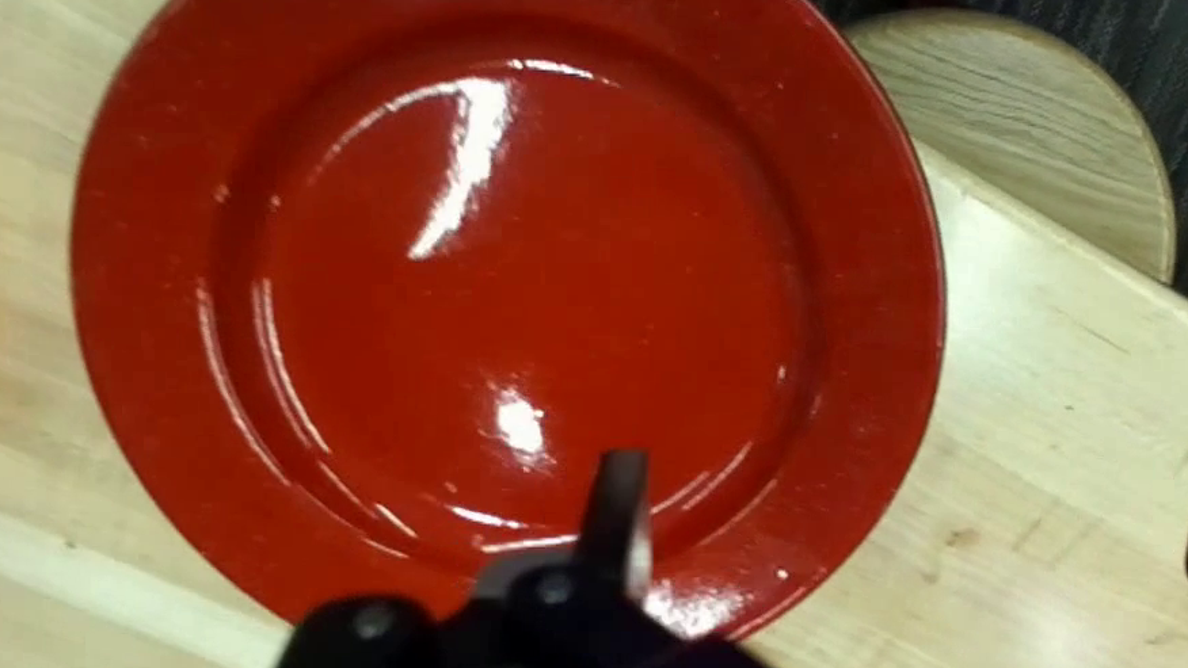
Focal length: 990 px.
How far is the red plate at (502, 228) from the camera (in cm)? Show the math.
True size ≈ 25.5 cm
Opposite edges: (72, 246), (939, 273)
Apparent size = √((939 - 72)² + (273 - 246)²) = 867 px
Distance from the camera = focal length × true size / apparent size = 990 × 25.5 / 867 = 29.1 cm
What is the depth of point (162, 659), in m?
0.369
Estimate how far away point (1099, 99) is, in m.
0.612
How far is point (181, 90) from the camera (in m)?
0.278
